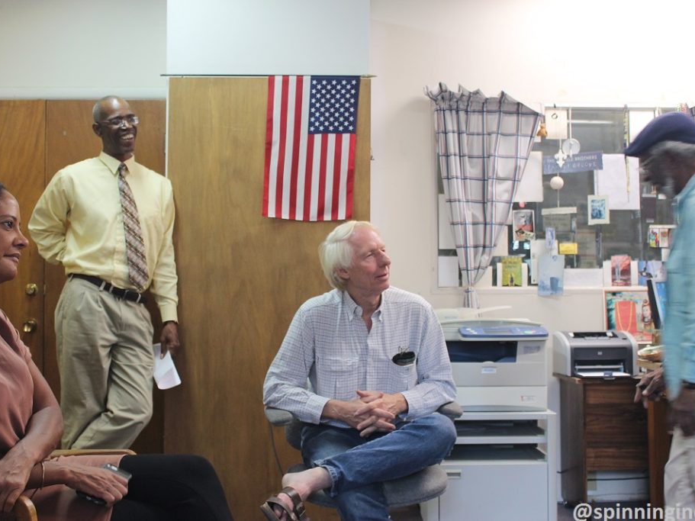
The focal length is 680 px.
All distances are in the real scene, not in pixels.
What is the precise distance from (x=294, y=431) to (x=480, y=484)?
120cm

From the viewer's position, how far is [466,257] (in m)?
3.87

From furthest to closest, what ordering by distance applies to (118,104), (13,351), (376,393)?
(118,104) → (376,393) → (13,351)

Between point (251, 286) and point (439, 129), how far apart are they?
1.46 metres

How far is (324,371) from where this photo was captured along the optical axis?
2458 mm

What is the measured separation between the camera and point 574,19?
4105mm

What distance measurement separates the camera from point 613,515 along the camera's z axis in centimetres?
343

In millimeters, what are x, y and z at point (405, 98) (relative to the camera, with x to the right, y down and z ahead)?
(341, -951, 4026)

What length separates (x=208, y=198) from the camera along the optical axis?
3.31 metres

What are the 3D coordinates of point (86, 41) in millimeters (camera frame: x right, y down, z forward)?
(-1473, -1236, 3836)

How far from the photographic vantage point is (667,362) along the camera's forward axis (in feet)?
6.58

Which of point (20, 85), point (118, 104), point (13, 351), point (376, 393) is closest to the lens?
point (13, 351)

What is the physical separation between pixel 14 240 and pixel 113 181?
58.3 inches

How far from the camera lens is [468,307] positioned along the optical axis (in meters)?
3.86

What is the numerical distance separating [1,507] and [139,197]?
1874mm

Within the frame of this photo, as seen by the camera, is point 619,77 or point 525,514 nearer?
point 525,514

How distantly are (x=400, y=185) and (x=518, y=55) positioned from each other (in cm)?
105

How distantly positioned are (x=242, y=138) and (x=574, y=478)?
2.48 meters

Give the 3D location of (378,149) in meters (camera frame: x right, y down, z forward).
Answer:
(0.18, -0.65, 4.01)

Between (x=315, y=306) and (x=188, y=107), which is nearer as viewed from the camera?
(x=315, y=306)

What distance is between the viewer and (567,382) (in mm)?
3735

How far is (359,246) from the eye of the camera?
8.11 ft

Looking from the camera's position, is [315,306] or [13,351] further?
[315,306]
